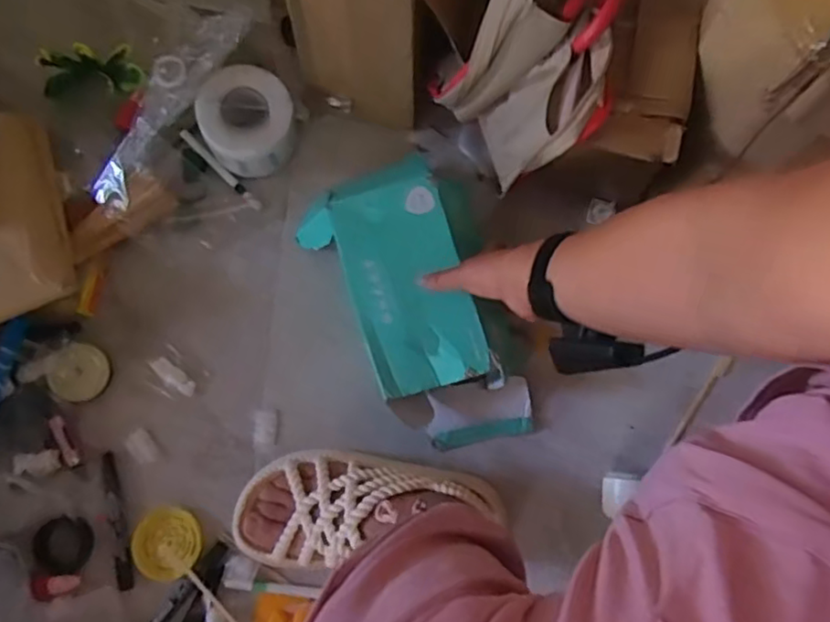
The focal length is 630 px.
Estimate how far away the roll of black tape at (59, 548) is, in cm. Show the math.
Endpoints: (32, 545), (94, 545)
Physical span: about 5.9 cm
Span in pixels = 94 - 32 = 62 px
Depth = focal length * physical span / span in pixels = 630 * 5.9 / 62 = 60.0 cm
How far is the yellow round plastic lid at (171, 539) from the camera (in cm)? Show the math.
Endpoints: (166, 506), (166, 582)
Physical span: about 7.5 cm
Span in pixels = 582 - 506 = 76 px
Depth = focal length * physical span / span in pixels = 630 * 7.5 / 76 = 62.2 cm
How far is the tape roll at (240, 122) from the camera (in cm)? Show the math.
Endpoints: (244, 64), (244, 177)
Physical span: about 12.1 cm
Span in pixels = 177 - 64 = 113 px
Depth = focal length * physical span / span in pixels = 630 * 12.1 / 113 = 67.5 cm
